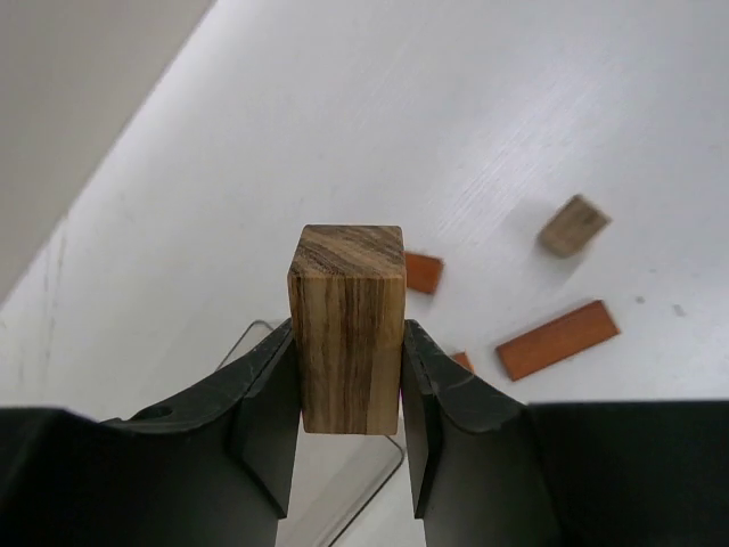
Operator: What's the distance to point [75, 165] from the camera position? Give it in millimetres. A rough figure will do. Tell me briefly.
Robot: About 452 millimetres from the camera.
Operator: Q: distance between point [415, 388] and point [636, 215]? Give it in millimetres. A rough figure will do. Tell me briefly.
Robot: That's roughly 332 millimetres.
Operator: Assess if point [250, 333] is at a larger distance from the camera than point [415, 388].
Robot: Yes
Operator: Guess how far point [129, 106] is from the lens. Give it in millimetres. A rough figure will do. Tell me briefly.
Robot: It's roughly 455 millimetres from the lens.
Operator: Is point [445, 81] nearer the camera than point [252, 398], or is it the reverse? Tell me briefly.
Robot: Point [252, 398] is in front.
